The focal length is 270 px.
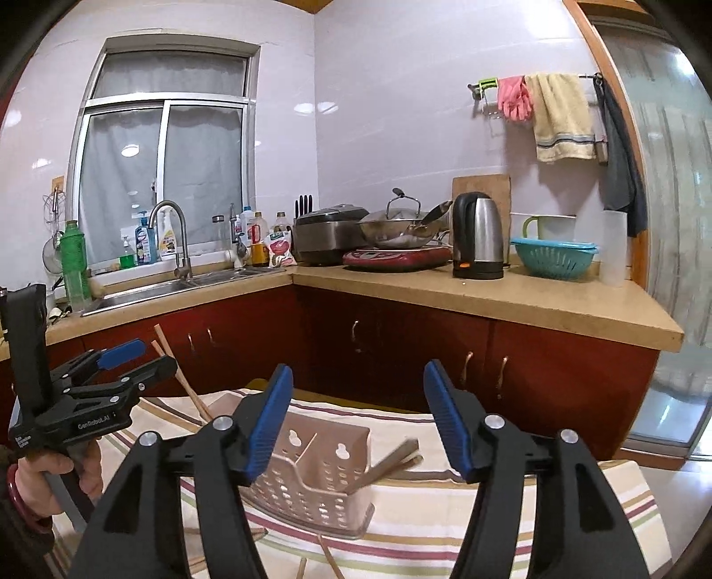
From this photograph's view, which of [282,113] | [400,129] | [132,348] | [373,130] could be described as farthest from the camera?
[282,113]

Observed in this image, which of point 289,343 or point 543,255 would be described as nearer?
point 543,255

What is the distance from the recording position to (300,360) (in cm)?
104.5

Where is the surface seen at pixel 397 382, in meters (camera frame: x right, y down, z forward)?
(0.105, 0.221, 0.708)

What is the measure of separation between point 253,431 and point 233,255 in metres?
1.326

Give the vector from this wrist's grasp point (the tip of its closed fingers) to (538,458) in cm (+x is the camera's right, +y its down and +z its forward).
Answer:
(5.6, 1.4, -6.7)

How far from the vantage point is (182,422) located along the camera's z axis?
1.364 ft

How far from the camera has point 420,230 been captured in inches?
33.67

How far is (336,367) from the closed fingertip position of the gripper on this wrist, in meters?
0.808

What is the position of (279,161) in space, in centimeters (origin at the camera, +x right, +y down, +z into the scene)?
(-47.0, -83.4, 144.1)

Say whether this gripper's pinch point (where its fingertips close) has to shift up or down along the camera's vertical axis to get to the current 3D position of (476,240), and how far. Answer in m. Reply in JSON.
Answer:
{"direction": "up", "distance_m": 0.187}

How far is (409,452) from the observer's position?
0.409 feet

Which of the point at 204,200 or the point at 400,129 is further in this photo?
the point at 204,200

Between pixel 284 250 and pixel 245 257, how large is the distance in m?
0.227

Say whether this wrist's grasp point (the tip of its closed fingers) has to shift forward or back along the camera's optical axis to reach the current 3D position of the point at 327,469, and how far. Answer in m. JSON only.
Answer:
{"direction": "forward", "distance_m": 0.128}

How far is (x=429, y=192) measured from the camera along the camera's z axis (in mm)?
1121

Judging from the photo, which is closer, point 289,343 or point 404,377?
point 404,377

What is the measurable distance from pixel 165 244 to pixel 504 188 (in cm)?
153.5

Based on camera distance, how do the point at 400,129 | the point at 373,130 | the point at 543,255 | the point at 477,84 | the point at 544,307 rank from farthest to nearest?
the point at 373,130, the point at 400,129, the point at 477,84, the point at 543,255, the point at 544,307

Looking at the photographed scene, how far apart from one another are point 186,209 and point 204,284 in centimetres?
72.6

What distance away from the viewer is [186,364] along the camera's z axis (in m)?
0.721

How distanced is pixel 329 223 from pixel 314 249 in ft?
0.389

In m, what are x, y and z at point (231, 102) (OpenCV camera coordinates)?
(-0.785, -1.229, 1.230)

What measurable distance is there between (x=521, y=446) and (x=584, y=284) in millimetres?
734

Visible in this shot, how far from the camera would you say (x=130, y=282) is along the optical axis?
948 millimetres

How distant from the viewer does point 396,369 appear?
27.62 inches

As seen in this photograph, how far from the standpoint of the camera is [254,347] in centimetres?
89.9
